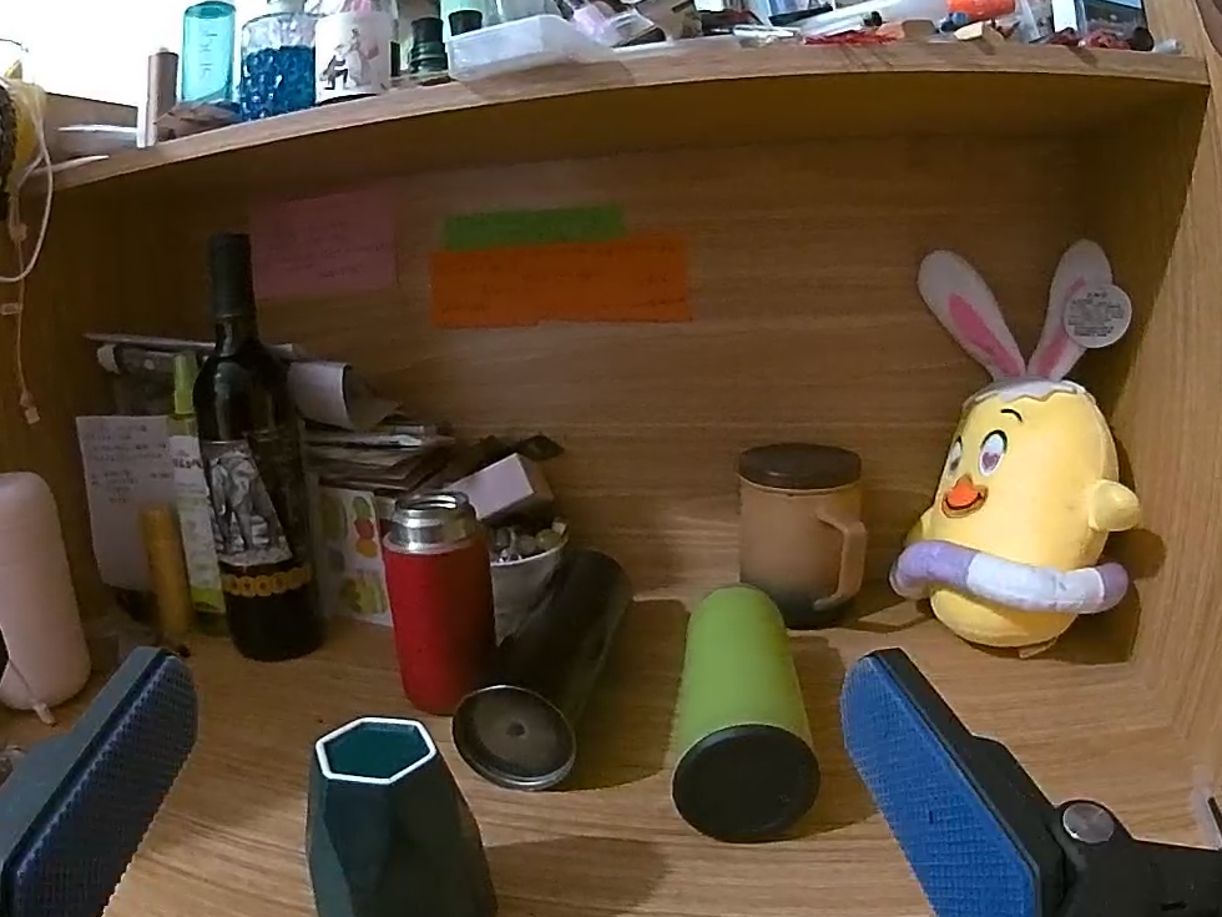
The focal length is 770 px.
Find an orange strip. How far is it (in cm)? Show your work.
Pixel: (624, 280)
Endpoints: (431, 285), (687, 277)
Apparent size = √((687 - 431)² + (285 - 277)²) = 256 px
Physical size ≈ 20.8 cm
Depth = focal length × physical size / apparent size = 770 × 20.8 / 256 = 62.6 cm
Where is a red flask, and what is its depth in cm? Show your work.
Pixel: (437, 545)
Endpoints: (391, 607), (491, 599)
Apparent size = √((491 - 391)² + (607 - 599)²) = 100 px
Physical size ≈ 5.8 cm
Depth = focal length × physical size / apparent size = 770 × 5.8 / 100 = 44.7 cm
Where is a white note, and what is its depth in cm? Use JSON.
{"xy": [125, 454], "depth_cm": 55.4}
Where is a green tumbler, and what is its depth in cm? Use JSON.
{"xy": [748, 776], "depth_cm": 29.8}
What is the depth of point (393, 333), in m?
0.649
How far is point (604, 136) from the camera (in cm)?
47.7
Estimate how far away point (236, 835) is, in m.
0.326
